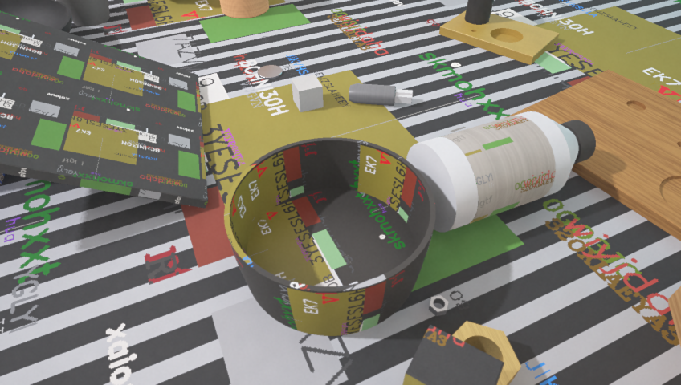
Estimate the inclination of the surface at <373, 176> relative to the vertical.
4°
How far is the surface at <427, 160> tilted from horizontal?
90°
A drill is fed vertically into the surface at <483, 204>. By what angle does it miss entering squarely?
82°
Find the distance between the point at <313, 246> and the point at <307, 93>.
0.161 meters
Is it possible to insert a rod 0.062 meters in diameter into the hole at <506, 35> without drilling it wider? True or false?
false
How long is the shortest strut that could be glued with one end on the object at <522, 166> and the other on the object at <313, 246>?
0.011 meters
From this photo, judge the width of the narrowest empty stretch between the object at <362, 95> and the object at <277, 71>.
0.078 meters
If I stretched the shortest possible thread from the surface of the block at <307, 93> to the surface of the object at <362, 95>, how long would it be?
0.023 meters
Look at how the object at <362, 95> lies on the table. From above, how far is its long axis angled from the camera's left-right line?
8°
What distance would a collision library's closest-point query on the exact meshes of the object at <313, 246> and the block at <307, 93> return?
0.104 meters
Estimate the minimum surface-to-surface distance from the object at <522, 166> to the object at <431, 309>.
0.041 meters
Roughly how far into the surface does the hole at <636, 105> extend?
0.003 meters
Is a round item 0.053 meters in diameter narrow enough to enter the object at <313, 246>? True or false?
true
